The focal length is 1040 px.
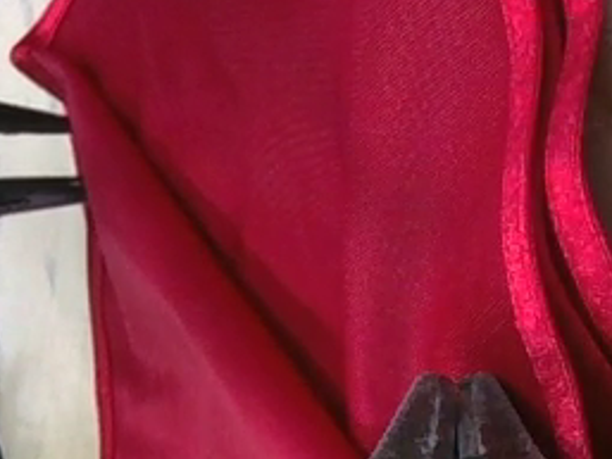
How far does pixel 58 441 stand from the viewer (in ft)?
1.44

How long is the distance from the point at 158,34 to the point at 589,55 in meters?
0.16

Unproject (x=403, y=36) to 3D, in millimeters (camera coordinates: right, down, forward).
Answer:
(15, -29, 160)

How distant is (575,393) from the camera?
4.63 inches

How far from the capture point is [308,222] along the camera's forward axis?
198 mm

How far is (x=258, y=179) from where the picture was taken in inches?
8.56

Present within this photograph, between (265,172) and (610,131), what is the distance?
0.10 meters

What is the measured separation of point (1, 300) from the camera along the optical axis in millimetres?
523

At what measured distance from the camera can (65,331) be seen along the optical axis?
40.7 cm

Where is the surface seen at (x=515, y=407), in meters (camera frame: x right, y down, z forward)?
(0.028, 0.024, 0.133)

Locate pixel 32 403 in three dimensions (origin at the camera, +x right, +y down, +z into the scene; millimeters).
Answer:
(-120, 78, 482)

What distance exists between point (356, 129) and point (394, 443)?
0.08 m

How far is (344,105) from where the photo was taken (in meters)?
0.18

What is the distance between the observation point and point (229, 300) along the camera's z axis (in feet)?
0.74

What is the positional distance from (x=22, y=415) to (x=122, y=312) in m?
0.23

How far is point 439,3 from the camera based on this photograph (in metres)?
0.15

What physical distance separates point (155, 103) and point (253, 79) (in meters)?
0.06
